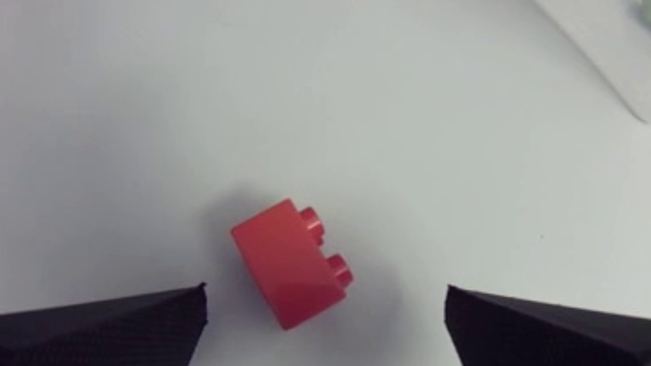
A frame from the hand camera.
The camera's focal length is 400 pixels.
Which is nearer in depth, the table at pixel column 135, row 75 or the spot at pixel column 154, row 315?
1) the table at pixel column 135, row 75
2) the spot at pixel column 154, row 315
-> 2) the spot at pixel column 154, row 315
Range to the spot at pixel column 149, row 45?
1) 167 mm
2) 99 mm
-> 1) 167 mm
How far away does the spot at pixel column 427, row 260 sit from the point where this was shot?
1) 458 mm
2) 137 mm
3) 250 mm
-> 2) 137 mm
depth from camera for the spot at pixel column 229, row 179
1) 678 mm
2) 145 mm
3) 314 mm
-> 2) 145 mm
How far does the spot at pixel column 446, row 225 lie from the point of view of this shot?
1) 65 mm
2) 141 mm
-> 2) 141 mm
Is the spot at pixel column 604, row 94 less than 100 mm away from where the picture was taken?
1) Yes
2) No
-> 2) No
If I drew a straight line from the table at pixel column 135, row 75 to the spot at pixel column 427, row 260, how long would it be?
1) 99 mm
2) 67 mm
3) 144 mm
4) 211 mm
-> 3) 144 mm
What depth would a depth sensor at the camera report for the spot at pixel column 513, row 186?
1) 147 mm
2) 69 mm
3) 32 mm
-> 1) 147 mm
